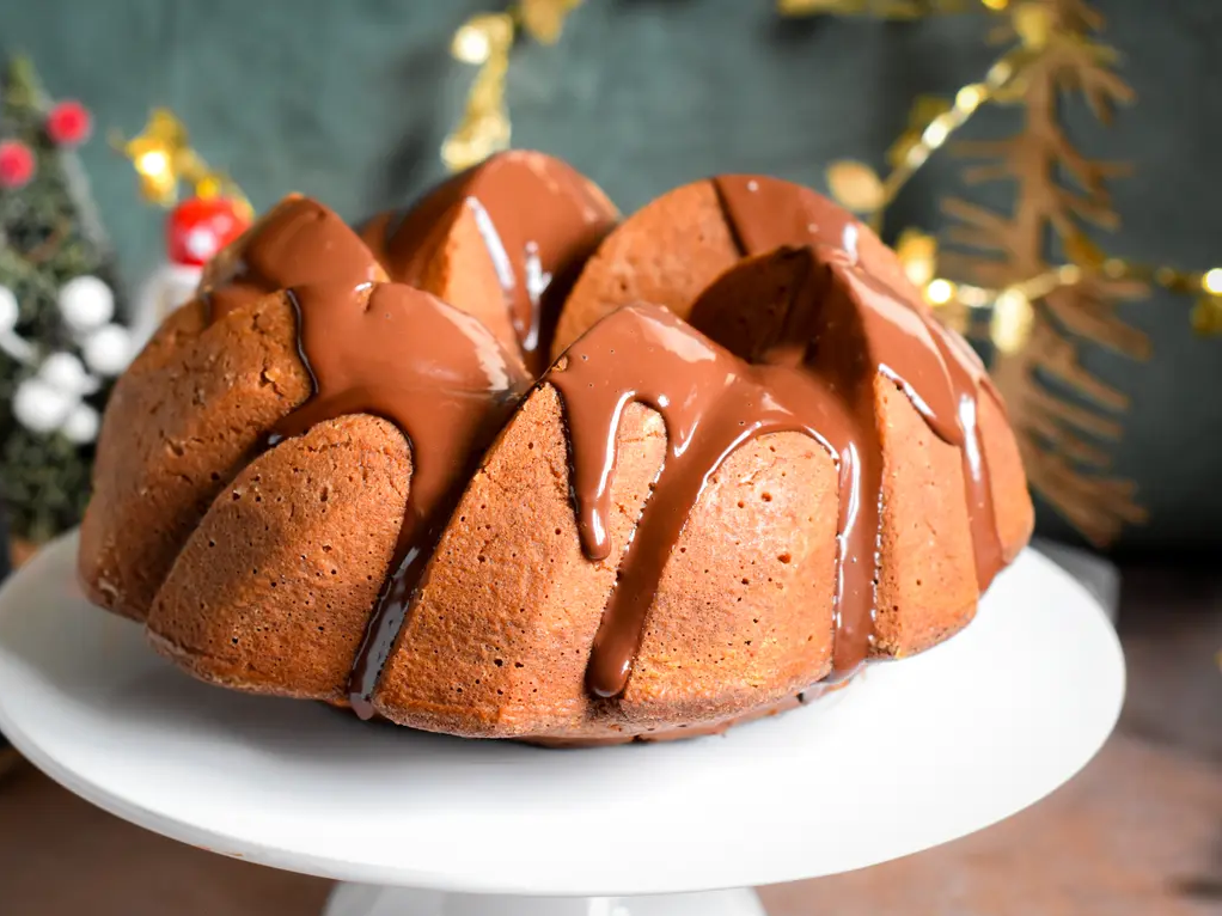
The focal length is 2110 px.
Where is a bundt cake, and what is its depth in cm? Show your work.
Position in the image: (561, 475)
Edge pixels: (99, 475), (1015, 447)
Apparent size = sqrt((1015 - 99)^2 + (475 - 447)^2) = 916 px
True size: about 23.6 cm
Distance = focal length * true size / apparent size = 2110 * 23.6 / 916 = 54.4 cm
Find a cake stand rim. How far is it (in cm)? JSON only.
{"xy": [451, 879], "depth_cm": 50.1}
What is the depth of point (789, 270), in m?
0.58
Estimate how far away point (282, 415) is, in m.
0.55
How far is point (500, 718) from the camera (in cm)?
52.3
